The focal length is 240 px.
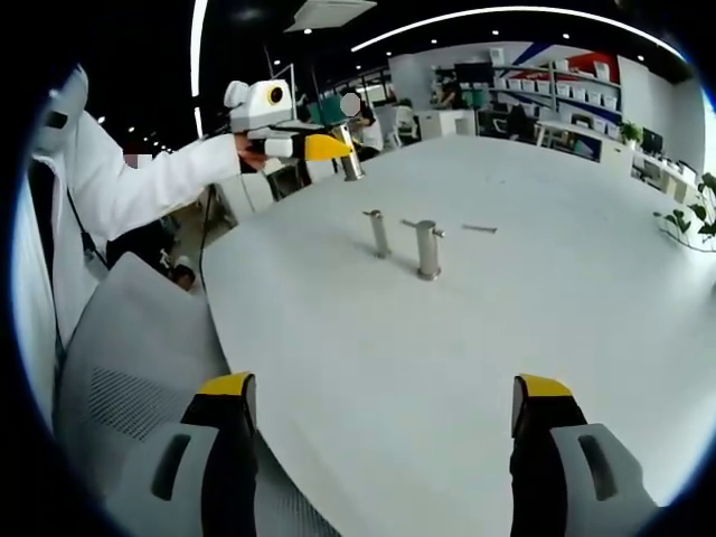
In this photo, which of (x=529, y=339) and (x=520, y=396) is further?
(x=529, y=339)

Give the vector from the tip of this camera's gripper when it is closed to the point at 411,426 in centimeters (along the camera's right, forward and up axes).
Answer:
(2.4, 1.9, -4.9)

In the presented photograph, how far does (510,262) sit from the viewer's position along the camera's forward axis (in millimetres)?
251

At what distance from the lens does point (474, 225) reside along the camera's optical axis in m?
0.324

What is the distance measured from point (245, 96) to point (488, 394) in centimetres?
39.3

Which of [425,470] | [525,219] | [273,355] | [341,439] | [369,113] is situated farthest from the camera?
[369,113]

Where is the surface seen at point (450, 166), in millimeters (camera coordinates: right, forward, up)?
(207, 561, 286)

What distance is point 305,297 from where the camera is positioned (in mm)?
278

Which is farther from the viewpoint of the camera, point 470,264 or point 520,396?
point 470,264

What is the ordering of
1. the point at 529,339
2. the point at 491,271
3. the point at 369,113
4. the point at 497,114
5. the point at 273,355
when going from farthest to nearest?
the point at 497,114
the point at 369,113
the point at 491,271
the point at 273,355
the point at 529,339

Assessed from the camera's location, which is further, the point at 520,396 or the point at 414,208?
the point at 414,208

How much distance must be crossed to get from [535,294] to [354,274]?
0.212 meters

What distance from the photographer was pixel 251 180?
1687 millimetres

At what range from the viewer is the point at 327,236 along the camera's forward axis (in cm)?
38.3

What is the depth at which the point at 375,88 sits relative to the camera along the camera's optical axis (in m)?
4.343

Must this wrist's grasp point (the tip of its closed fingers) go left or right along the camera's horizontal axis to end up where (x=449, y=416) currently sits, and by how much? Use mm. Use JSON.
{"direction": "right", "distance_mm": 52}

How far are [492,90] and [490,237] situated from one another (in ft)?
15.063

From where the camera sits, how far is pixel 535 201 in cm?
35.0

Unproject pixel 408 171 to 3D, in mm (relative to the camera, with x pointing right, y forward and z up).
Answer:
(95, 568, 263)

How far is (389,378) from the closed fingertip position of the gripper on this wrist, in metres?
0.060

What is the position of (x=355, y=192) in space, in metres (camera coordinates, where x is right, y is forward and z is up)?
(-0.038, 0.517, 0.184)

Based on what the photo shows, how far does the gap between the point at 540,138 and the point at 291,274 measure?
3.069 meters

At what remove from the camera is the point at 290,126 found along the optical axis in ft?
0.841

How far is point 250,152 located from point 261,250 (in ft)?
0.627

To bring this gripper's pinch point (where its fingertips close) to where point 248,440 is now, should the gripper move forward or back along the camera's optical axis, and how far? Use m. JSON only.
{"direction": "back", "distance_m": 0.065}

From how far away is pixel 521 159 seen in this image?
1.846ft

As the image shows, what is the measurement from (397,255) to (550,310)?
197 mm
